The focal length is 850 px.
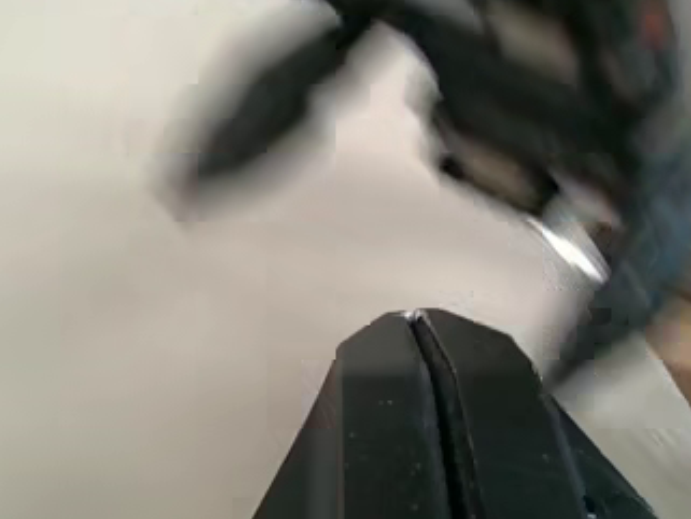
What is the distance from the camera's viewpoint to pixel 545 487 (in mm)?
63

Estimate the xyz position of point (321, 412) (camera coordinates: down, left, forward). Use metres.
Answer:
(0.014, 0.002, 0.075)

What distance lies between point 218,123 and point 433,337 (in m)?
0.12

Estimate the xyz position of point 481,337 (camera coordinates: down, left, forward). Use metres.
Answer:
(0.008, -0.013, 0.084)

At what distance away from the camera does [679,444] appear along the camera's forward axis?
0.922ft

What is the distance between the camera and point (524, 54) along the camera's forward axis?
178mm

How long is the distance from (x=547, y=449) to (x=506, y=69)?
0.418 ft

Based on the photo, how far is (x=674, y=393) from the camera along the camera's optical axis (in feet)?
0.99

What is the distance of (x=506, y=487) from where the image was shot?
2.47 inches

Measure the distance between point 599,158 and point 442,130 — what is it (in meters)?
0.04

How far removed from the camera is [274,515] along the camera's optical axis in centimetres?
6.7

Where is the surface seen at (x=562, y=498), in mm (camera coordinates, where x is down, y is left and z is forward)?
(18, -16, 62)

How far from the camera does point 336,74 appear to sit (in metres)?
0.19

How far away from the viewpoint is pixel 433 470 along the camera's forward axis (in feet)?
0.22

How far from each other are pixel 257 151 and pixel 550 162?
65 millimetres

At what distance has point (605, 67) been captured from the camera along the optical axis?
0.565 ft
